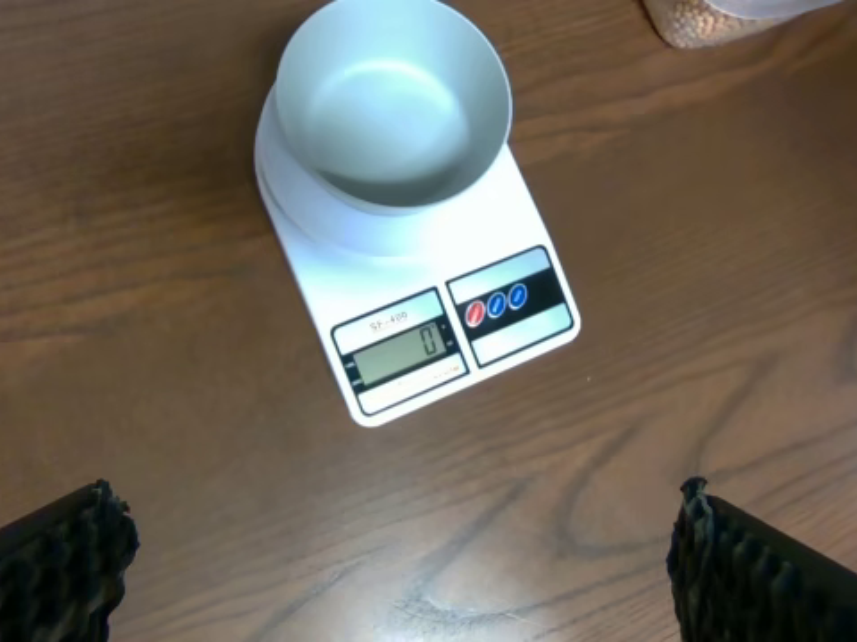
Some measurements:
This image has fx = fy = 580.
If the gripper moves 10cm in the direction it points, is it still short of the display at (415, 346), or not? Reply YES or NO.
YES
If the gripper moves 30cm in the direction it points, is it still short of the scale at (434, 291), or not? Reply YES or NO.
NO
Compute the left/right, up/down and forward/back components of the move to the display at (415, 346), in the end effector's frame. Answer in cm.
0.5cm right; 9.0cm down; 22.7cm forward
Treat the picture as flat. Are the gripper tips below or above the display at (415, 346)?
below
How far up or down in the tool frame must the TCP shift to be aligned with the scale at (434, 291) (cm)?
6.3cm down
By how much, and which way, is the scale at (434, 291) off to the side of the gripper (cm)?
1.6cm right
